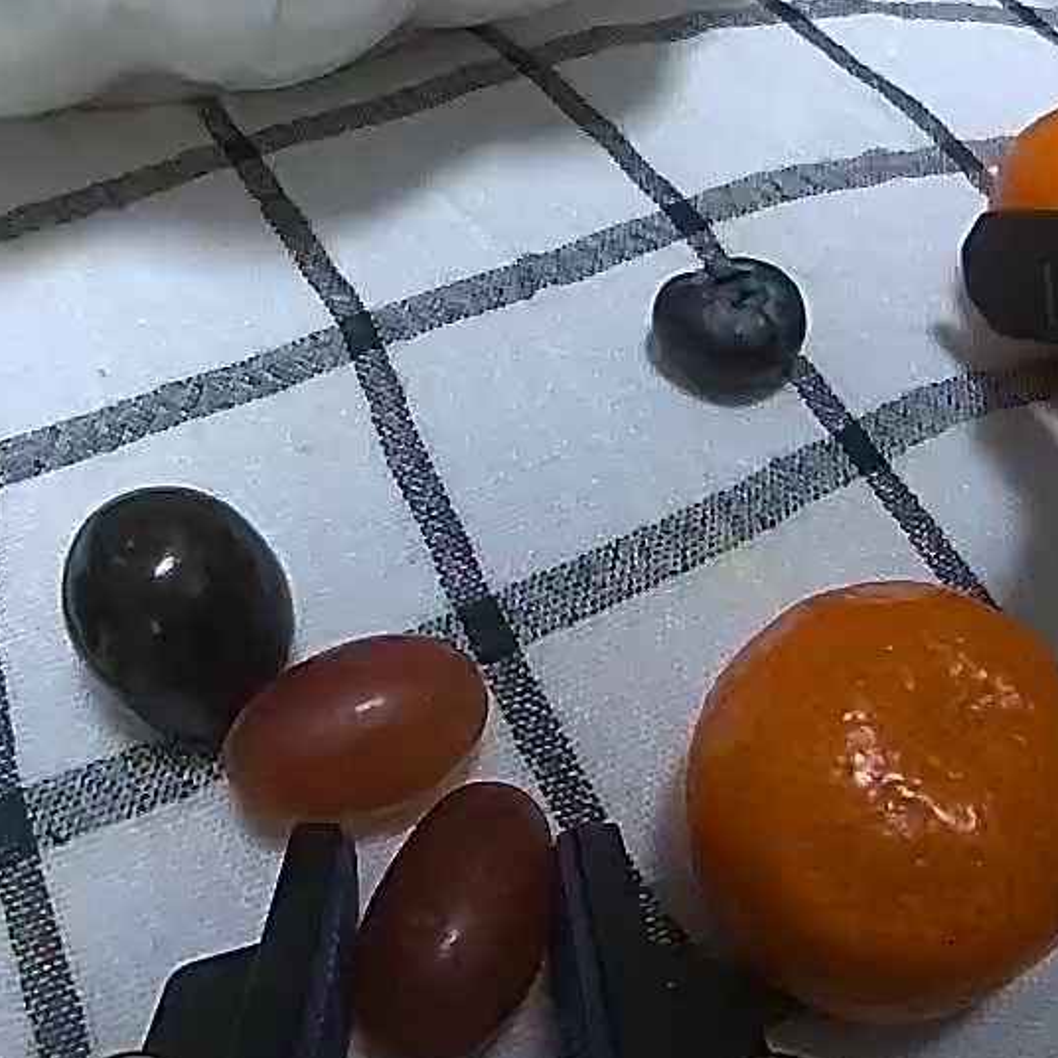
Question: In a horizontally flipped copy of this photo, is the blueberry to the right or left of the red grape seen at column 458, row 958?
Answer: Left

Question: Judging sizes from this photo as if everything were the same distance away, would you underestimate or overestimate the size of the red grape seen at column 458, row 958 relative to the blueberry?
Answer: Overestimate

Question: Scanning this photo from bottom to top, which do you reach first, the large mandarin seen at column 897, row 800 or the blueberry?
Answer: The large mandarin

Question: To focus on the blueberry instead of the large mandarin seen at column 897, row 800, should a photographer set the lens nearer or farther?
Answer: Farther

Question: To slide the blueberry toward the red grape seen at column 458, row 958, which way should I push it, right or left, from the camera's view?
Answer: Left

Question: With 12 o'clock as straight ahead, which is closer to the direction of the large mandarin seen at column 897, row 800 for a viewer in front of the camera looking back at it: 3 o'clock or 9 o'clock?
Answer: 9 o'clock

